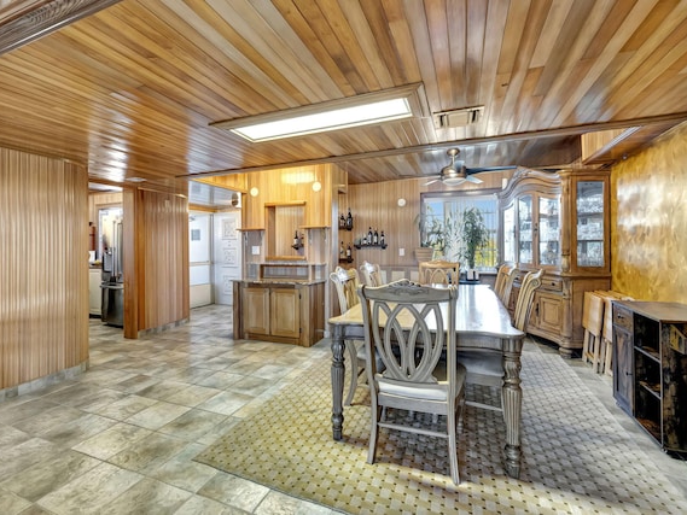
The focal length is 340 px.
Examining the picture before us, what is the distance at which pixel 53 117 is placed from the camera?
230 cm

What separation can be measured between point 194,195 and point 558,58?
19.2ft

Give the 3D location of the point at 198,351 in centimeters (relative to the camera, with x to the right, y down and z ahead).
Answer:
(-188, 121, 429)

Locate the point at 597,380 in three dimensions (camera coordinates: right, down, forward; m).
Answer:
(2.44, 1.19, 3.38)

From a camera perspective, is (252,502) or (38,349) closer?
(252,502)

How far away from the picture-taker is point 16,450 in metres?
2.13

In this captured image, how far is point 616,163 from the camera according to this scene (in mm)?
3761

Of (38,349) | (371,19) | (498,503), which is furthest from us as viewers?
(38,349)

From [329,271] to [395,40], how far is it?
364 centimetres

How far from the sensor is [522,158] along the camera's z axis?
4923 millimetres

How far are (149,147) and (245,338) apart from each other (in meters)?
2.85

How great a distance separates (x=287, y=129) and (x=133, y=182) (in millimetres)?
3128

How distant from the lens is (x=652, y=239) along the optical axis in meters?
3.10

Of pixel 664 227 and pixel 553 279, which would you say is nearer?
pixel 664 227

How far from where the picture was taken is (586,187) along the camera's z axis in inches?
155

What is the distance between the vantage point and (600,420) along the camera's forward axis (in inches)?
103

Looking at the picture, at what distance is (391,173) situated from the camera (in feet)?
18.5

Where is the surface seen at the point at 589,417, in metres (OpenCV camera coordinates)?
(1.87, 1.22, 2.65)

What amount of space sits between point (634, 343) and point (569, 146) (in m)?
2.96

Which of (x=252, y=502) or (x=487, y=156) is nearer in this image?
(x=252, y=502)

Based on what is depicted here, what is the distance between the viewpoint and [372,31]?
1.53 m

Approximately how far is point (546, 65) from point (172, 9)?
1.85m

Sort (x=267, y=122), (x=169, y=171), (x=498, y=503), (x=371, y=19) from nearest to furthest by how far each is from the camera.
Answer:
1. (x=371, y=19)
2. (x=498, y=503)
3. (x=267, y=122)
4. (x=169, y=171)
